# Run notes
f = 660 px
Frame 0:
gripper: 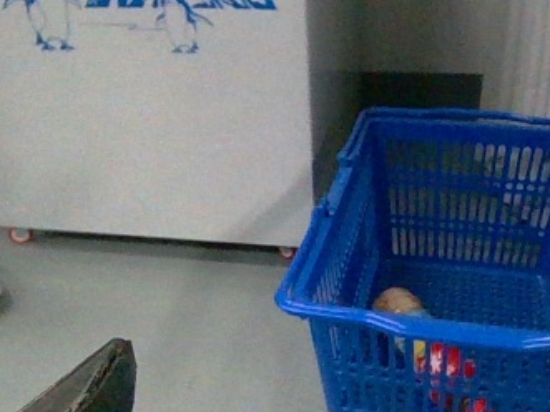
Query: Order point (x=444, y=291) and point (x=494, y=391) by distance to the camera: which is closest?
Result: Point (x=494, y=391).
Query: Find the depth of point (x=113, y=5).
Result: 34.0 inches.
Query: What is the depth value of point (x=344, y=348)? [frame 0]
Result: 25.3 inches.
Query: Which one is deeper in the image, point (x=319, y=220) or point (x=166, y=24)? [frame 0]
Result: Point (x=166, y=24).
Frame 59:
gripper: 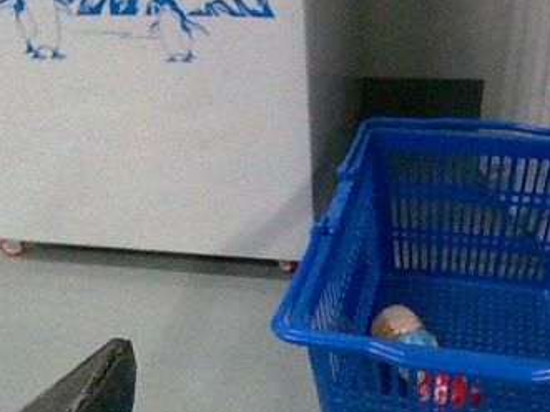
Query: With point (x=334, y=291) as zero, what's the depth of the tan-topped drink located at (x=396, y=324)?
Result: 4.2 inches.
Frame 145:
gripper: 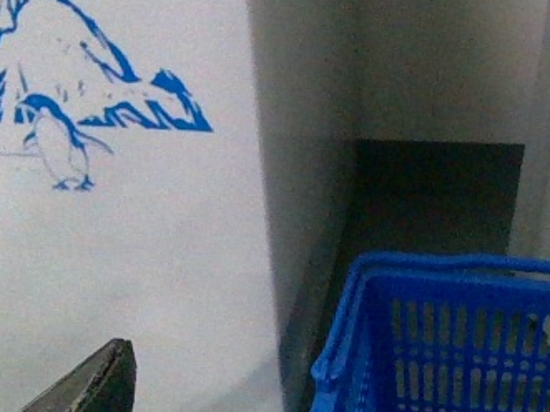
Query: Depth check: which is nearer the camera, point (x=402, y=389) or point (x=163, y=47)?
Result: Point (x=163, y=47).
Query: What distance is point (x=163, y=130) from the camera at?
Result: 19.2 inches.
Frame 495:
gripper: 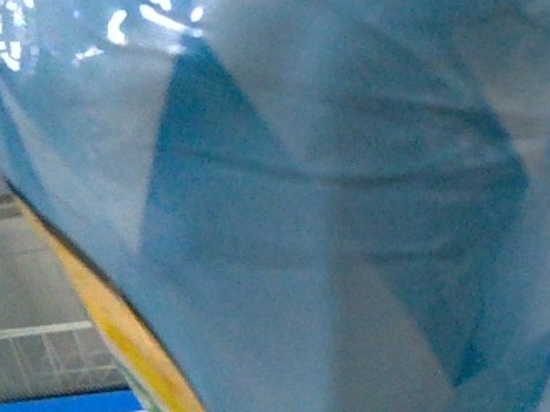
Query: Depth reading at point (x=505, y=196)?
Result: 2.3 inches.
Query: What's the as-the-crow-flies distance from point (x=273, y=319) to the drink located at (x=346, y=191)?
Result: 0.5 inches.
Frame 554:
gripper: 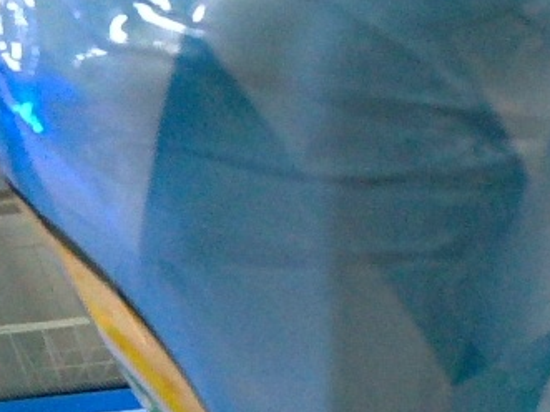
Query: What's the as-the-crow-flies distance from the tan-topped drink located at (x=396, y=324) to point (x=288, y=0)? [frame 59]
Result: 15.8 inches.
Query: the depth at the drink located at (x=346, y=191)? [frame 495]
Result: 2.2 inches.
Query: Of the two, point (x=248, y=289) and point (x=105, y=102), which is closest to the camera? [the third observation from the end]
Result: Point (x=105, y=102).
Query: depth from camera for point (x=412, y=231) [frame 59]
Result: 35.9 inches.
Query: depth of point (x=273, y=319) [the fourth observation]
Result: 2.3 inches.
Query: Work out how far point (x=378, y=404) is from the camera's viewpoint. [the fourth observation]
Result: 2.3 inches.
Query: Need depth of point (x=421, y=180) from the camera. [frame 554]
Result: 2.2 inches.
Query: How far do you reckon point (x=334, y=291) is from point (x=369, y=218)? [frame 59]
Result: 7.0 inches.
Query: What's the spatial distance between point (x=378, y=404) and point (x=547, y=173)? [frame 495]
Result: 1.0 inches.
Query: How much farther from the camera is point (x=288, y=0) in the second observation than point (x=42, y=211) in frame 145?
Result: 8.2 inches.
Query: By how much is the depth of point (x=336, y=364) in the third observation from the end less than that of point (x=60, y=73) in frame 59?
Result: 15.0 inches.
